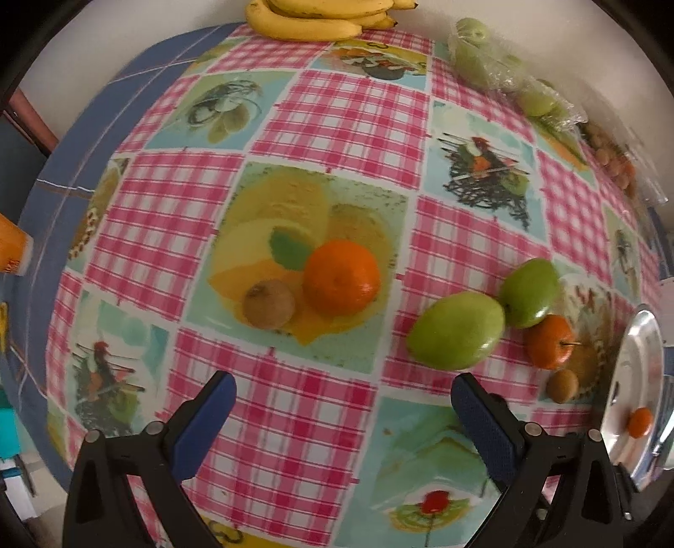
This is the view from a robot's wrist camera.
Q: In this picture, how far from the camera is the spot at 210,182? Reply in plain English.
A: The depth is 15.2 cm.
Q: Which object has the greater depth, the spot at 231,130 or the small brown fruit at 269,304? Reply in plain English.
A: That's the spot at 231,130.
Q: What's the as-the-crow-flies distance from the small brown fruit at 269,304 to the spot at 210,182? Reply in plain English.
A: Close to 10.6 cm.
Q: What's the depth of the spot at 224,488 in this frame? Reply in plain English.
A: I'd say 11.6 cm.
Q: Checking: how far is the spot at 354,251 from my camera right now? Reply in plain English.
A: Close to 11.8 cm.
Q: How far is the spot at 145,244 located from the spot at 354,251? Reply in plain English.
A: 14.8 cm
